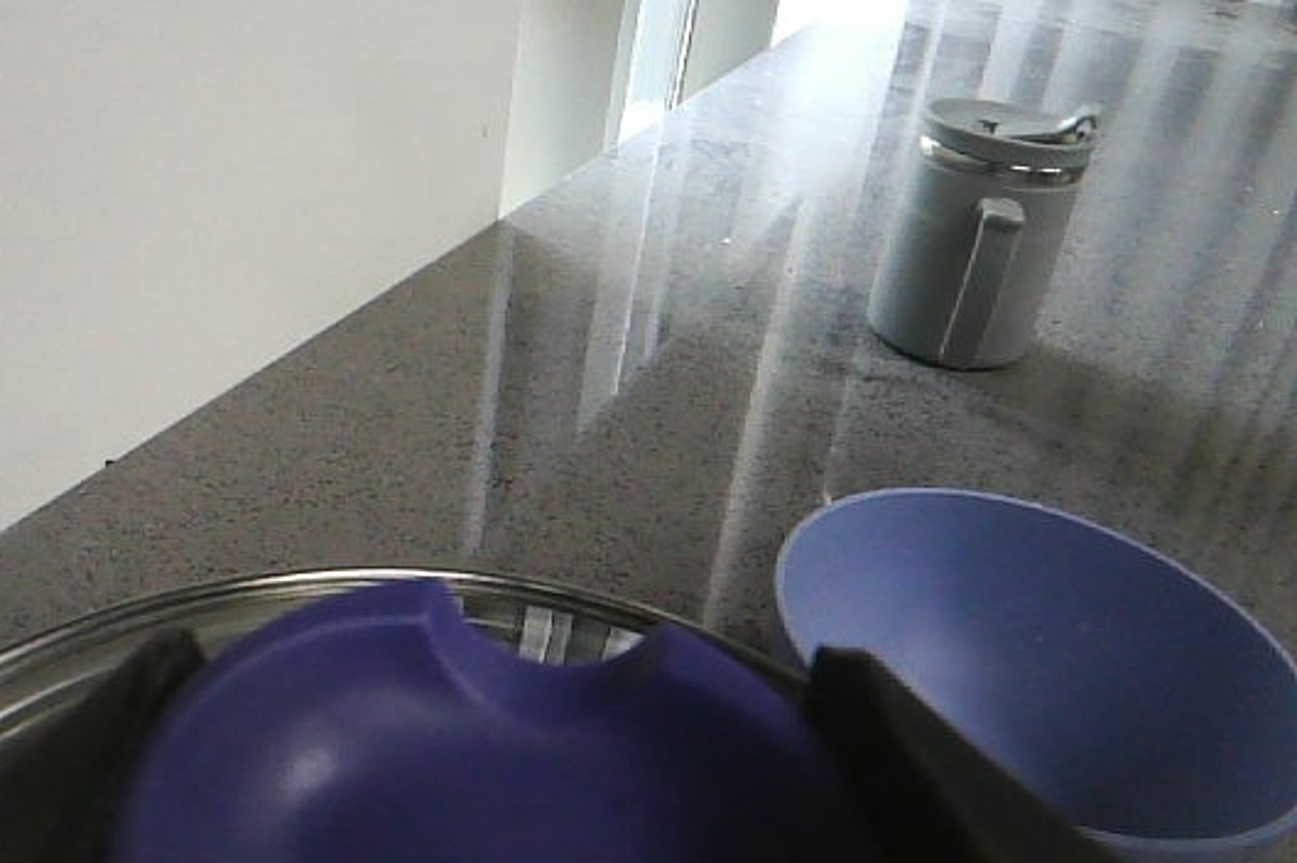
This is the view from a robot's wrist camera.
Input: A crop window starts centred on the image; to bring it closer to the blue bowl located at column 391, row 817, should it slide left or right?
Output: Left
Input: To centre the grey cup by extending the frame, which side should I extend, left or right?
Output: Right
Input: With the camera held level facing north, which way from centre lies the grey cup, west or east?
Output: East
